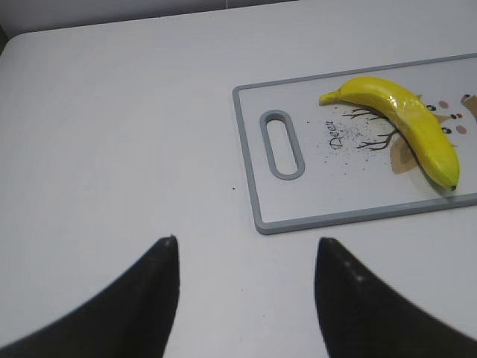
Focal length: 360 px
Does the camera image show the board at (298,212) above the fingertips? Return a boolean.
true
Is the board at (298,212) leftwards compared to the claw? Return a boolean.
false
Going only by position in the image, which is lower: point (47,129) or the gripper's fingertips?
the gripper's fingertips
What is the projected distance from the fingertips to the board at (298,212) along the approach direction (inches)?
9.5
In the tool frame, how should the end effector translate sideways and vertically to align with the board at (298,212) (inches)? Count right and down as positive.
(2.2, 4.1)
